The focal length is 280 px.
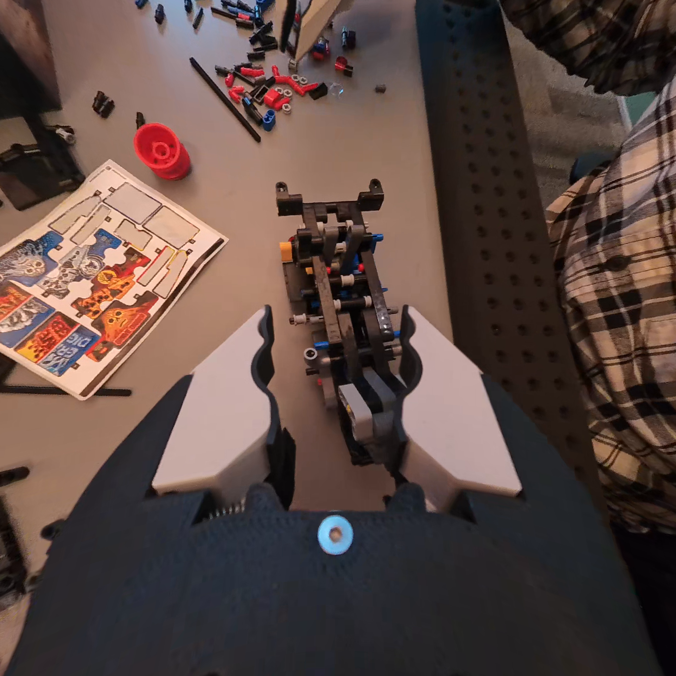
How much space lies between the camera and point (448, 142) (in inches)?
10.29

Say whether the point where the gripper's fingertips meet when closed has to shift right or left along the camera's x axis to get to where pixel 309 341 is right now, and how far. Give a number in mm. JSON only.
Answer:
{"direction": "left", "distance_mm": 22}

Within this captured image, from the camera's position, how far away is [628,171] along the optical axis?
215mm

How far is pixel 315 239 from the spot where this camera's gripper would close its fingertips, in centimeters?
5.0

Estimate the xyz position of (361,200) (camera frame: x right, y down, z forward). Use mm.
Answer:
(15, -91, 187)

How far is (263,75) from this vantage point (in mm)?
254

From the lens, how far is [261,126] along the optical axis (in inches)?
9.77

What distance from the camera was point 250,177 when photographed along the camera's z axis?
236 mm

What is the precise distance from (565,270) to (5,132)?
44.1cm

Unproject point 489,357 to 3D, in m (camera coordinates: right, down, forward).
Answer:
(0.117, 0.015, 0.218)

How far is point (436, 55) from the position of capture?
0.284 meters

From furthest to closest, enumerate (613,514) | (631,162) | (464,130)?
1. (613,514)
2. (464,130)
3. (631,162)

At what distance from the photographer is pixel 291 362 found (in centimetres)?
20.9

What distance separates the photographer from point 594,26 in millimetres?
284

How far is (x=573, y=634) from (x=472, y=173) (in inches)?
11.78

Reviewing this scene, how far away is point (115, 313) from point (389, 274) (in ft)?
0.669

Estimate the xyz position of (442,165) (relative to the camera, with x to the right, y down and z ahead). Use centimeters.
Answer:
(9.7, -16.1, 26.4)

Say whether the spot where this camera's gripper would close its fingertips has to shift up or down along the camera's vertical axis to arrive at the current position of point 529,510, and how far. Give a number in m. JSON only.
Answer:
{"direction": "down", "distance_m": 0.050}

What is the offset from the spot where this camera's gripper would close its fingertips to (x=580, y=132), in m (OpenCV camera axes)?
(1.215, -1.014, 1.273)

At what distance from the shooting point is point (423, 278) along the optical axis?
245 mm

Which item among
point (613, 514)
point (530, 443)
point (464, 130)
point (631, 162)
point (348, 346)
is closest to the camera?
point (530, 443)

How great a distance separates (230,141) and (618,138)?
2.169m

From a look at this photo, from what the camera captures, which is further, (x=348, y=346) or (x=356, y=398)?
(x=348, y=346)

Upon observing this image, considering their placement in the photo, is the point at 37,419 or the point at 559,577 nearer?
the point at 559,577

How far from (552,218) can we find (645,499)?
10.97 inches

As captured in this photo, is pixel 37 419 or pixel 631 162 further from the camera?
pixel 631 162

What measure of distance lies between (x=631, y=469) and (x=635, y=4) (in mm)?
424
